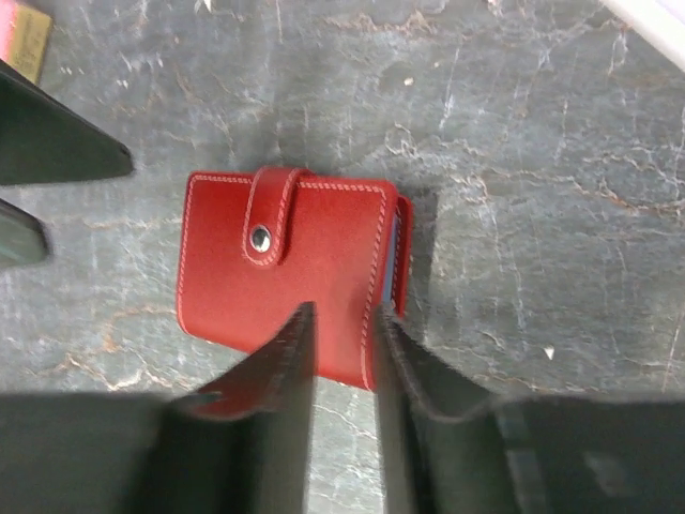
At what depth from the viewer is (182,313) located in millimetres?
210

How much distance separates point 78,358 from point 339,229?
0.732 ft

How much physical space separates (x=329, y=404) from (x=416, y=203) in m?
0.091

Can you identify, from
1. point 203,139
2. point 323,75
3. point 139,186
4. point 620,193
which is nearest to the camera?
point 620,193

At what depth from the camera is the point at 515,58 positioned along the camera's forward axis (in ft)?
0.505

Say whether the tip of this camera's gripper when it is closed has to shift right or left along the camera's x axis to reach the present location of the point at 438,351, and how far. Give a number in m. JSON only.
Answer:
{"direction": "right", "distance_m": 0.035}

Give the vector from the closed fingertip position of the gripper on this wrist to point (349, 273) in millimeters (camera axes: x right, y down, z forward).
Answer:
(2, -11, 13)

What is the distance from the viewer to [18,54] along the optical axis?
0.298 m

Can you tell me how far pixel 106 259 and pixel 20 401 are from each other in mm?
268

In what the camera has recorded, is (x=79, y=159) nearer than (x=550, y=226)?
No

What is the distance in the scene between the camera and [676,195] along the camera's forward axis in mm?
132

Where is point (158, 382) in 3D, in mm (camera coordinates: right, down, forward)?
(-100, 69, 253)

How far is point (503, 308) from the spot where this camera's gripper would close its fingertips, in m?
0.056

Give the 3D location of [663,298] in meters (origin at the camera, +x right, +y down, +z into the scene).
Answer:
(0.095, 0.012, 0.134)

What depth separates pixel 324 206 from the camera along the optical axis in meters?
0.168

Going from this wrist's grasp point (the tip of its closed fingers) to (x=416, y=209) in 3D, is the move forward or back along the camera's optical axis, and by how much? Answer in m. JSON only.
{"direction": "forward", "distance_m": 0.024}

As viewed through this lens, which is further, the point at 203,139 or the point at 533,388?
the point at 203,139

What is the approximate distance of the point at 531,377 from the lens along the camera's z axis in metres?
0.154

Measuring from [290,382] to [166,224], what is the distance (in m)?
0.185

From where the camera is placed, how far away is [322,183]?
0.557ft

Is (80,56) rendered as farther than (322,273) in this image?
Yes

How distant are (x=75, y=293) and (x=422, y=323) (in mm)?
233

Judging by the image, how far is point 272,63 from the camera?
20.8 cm

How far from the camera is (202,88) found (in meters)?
0.231

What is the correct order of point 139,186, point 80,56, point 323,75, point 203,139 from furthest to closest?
point 80,56 → point 139,186 → point 203,139 → point 323,75

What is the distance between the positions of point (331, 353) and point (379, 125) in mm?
89

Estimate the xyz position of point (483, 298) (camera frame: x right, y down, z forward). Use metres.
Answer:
(0.049, 0.014, 0.161)
